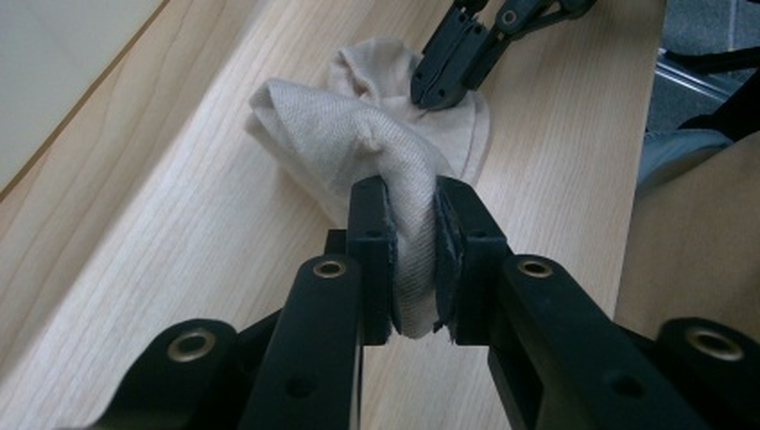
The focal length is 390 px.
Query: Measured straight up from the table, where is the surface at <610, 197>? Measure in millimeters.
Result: 0
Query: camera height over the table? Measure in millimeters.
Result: 158
